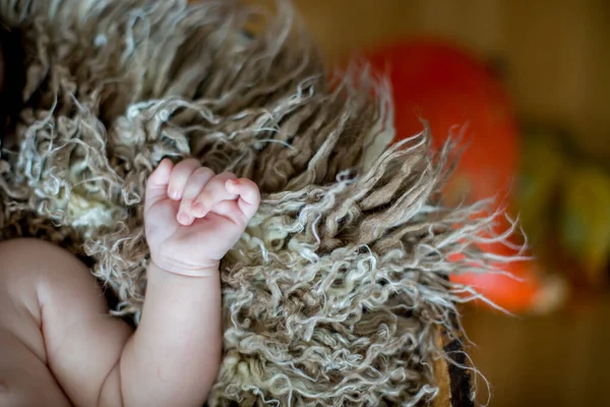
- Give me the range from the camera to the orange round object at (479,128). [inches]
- Roughly 28.3 in.
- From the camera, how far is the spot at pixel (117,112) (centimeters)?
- Roughly 56.8 cm.
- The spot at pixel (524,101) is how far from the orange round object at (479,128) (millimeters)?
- Roughly 217 mm.
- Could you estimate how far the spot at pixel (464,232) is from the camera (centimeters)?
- Roughly 54.1 cm.
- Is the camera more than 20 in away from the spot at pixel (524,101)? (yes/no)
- Yes.
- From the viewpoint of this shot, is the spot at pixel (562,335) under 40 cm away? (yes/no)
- No.
